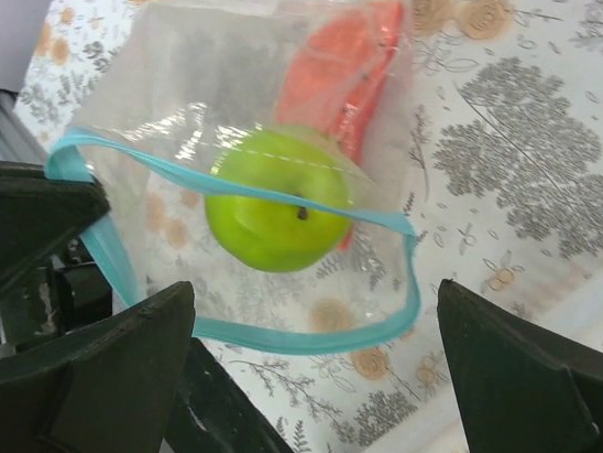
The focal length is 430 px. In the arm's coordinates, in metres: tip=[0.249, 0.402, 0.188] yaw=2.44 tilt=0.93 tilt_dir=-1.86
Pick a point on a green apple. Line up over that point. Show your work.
Green apple: at (271, 236)
Where the gripper would land: (434, 253)
Error right in the image ≈ -0.049 m
Error up in the image ≈ 0.016 m
Image right, in the arm's axes = (cos(yaw), sin(yaw)) = (cos(2.44), sin(2.44)) = (-0.764, 0.645)
Image up, in the arm's axes = (-sin(yaw), cos(yaw)) = (-0.645, -0.764)
Move = error right × image right + error up × image up = -0.049 × (-0.764, 0.645) + 0.016 × (-0.645, -0.764) = (0.027, -0.044) m
Goal = tip + move = (0.249, 0.402) + (0.027, -0.044) = (0.276, 0.358) m
Length of the move = √(0.027² + (-0.044)²) = 0.052 m
Already lined up (within 0.02 m)? 0.052 ≥ 0.02, so no
